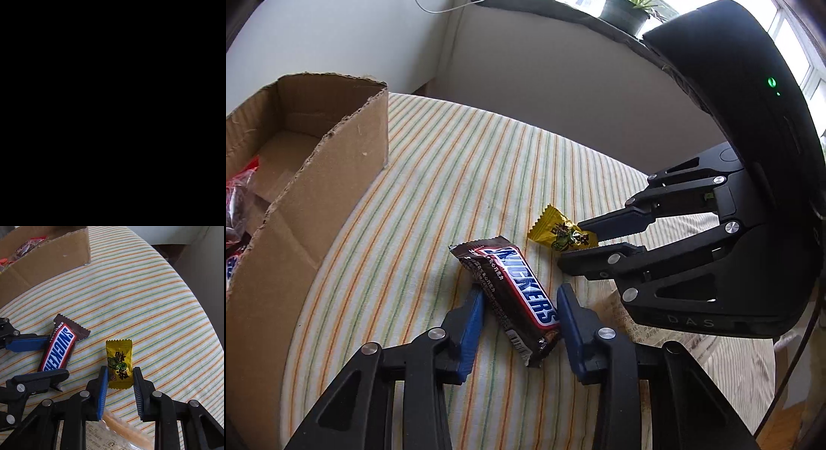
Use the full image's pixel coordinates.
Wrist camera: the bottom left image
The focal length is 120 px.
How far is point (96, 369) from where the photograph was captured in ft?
0.416

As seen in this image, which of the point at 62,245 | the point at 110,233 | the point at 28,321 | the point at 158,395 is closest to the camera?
the point at 158,395

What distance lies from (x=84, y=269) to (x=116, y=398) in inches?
6.74

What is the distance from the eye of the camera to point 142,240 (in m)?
0.177

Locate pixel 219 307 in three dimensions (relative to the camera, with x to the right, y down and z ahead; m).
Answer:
(0.495, -0.145, 0.402)

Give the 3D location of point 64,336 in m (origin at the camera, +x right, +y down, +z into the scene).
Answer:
(-0.047, -0.002, 0.118)

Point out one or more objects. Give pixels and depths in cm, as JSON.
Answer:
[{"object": "box", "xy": [47, 261], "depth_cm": 11.9}, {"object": "small yellow candy", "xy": [119, 358], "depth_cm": 11.7}]

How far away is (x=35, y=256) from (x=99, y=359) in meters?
0.142

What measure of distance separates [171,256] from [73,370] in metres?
0.714

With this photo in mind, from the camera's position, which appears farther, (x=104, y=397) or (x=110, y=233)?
(x=110, y=233)

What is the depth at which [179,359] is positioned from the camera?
13.0 centimetres

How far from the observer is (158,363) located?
12.9 cm

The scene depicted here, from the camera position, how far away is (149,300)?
14.5 centimetres

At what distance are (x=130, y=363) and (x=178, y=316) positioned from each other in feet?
0.288

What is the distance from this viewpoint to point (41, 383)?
88mm

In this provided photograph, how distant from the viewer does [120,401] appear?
11.8 cm

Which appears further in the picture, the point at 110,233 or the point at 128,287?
the point at 110,233

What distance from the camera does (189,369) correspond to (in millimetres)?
127
